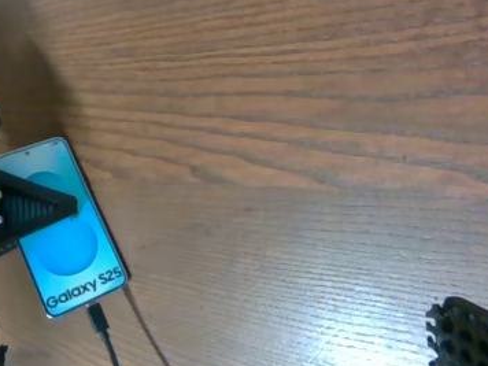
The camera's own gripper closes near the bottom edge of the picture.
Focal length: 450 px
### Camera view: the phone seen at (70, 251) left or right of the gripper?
Left.

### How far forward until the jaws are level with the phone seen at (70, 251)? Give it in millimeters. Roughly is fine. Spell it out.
Two hundred forty-one millimetres.

